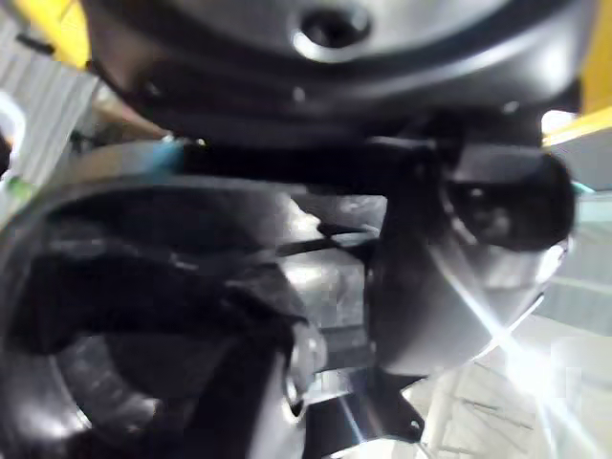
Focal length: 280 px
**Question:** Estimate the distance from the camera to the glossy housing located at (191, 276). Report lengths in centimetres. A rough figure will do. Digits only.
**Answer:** 9

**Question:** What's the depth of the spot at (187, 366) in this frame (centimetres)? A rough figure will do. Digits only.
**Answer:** 10

